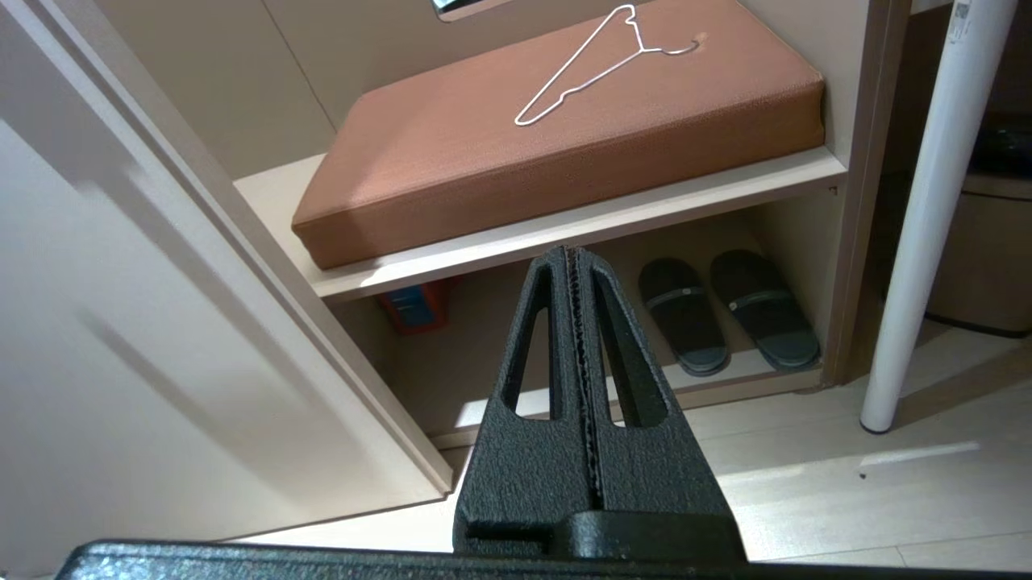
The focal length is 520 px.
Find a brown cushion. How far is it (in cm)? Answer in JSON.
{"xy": [435, 174], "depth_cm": 65.6}
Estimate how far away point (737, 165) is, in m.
0.626
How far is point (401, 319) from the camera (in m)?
1.096
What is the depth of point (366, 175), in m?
0.709
